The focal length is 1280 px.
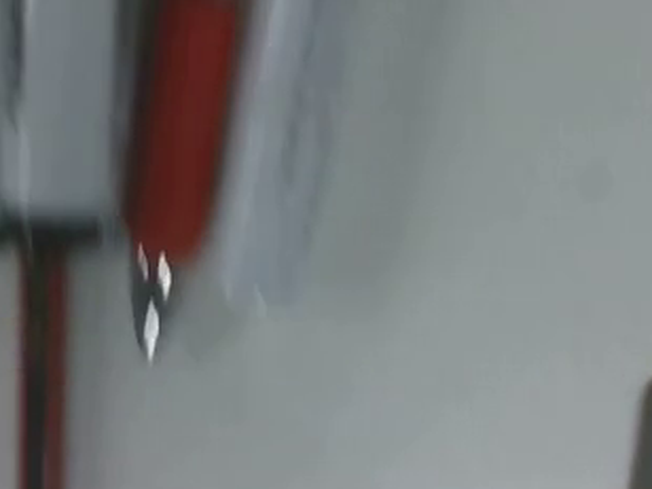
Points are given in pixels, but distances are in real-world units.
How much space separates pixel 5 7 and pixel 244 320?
0.222 feet

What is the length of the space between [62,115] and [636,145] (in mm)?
91

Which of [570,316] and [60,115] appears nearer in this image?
[60,115]

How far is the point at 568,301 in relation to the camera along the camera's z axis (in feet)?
0.694

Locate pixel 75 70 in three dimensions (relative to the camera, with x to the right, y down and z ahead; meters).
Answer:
(-0.034, -0.024, 0.172)

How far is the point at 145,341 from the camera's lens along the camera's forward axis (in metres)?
0.211

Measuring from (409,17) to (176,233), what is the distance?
0.163 ft

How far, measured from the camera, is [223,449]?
0.217 meters

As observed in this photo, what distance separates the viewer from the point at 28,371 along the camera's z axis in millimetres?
212

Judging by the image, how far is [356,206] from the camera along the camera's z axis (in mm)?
207

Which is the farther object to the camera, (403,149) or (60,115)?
(403,149)

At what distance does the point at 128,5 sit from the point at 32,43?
0.016 meters

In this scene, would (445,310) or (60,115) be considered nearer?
(60,115)

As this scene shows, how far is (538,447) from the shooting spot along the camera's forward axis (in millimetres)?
218

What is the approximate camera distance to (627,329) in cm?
21.3

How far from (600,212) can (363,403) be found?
0.163 ft

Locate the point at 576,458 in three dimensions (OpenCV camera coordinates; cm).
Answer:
(4.2, 3.6, 21.8)

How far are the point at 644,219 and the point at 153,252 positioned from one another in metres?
0.079

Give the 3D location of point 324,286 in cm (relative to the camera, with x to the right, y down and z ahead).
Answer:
(0.0, 0.7, 21.0)

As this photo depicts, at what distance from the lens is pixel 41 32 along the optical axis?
169 millimetres

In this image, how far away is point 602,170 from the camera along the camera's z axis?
20.7cm
